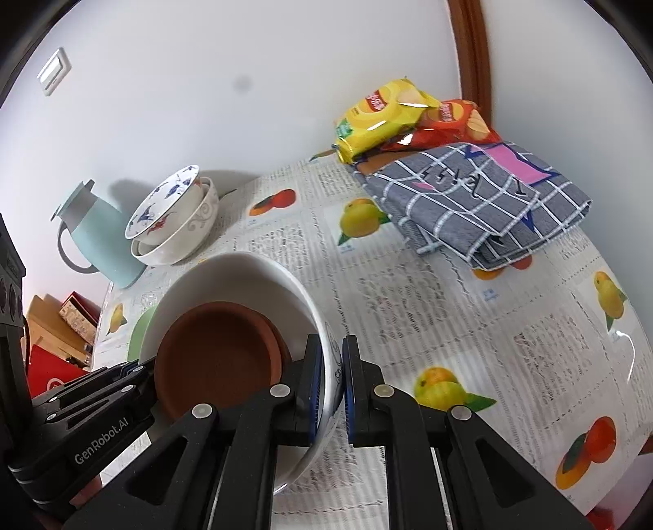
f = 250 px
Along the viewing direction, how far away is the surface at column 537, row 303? Its depth is about 19.0 cm.
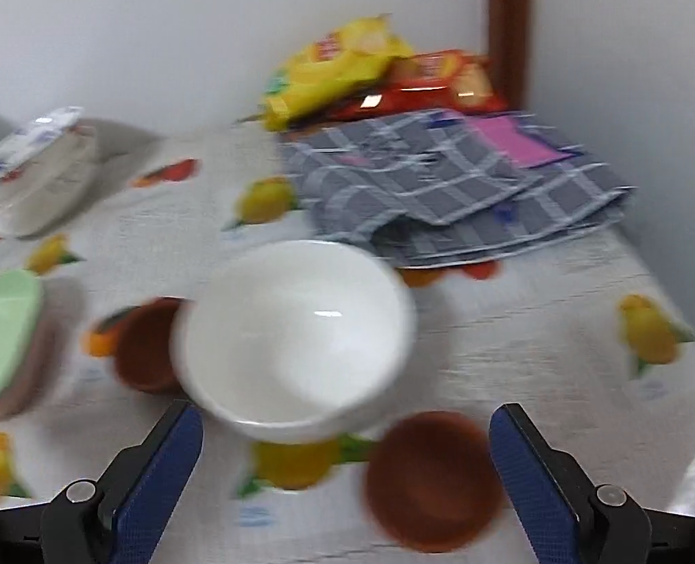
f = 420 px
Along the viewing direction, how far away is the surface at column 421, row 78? Its depth is about 43.5 cm.
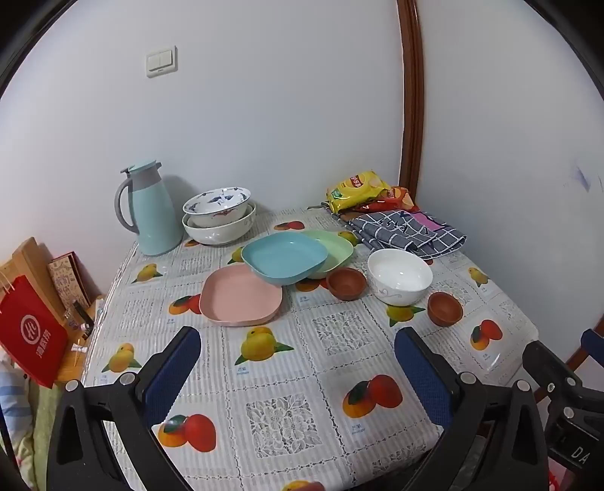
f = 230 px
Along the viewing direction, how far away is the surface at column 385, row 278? Its depth is about 42.1 cm.
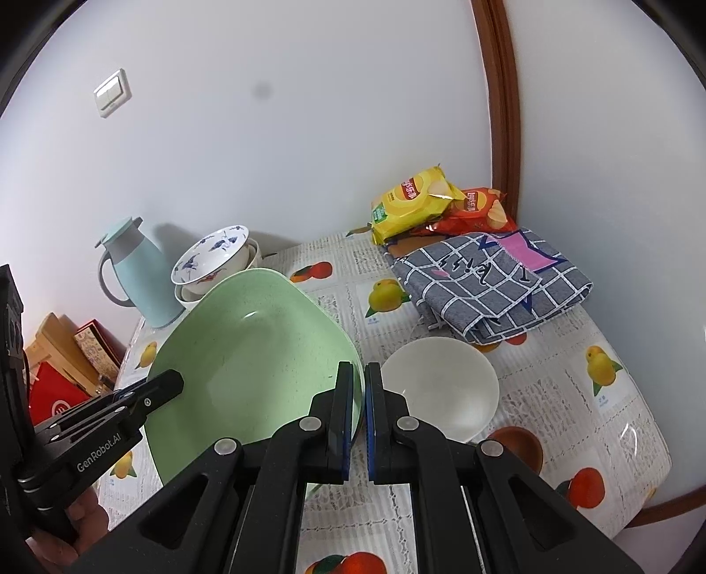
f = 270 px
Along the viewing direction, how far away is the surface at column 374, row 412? Its depth is about 8.3 cm.
